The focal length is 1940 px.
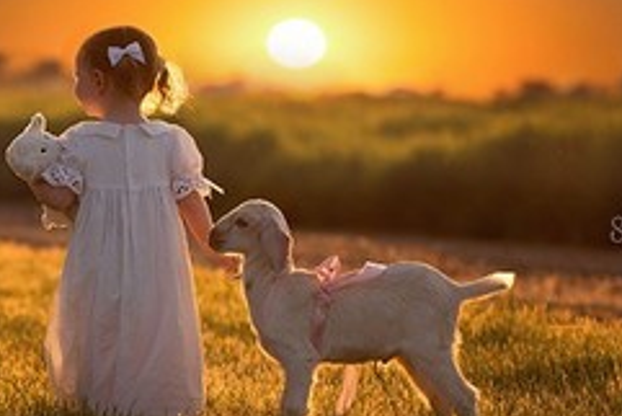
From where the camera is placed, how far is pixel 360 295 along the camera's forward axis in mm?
8590

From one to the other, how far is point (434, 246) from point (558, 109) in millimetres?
8103

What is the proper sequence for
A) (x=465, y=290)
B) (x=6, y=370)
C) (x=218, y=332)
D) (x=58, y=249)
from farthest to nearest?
(x=58, y=249)
(x=218, y=332)
(x=6, y=370)
(x=465, y=290)

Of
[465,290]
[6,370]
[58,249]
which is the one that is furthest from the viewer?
[58,249]

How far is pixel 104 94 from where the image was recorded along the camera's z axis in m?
9.38

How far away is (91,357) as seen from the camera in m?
9.35

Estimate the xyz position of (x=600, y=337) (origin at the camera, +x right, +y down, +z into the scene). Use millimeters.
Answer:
(1873, 833, 12696)

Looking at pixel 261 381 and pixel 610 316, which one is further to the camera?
pixel 610 316

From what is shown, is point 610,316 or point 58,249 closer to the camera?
point 610,316

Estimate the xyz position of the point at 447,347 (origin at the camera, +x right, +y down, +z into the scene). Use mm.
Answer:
(608, 619, 8703)

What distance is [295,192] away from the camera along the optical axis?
25605 millimetres

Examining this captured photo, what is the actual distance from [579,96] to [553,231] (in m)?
10.8

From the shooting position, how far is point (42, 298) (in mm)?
14967

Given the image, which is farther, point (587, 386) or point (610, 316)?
point (610, 316)

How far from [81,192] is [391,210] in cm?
1514

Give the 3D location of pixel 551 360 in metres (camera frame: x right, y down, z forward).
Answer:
(1.43, 0.90, 11.64)

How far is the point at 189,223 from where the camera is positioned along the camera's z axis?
30.9 feet

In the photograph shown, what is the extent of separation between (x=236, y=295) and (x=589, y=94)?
63.4 feet

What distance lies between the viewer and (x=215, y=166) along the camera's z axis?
89.9 feet

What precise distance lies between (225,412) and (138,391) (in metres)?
0.50

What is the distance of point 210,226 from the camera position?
9.18 meters

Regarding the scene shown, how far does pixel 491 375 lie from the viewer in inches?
449

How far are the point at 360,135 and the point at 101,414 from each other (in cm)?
1874
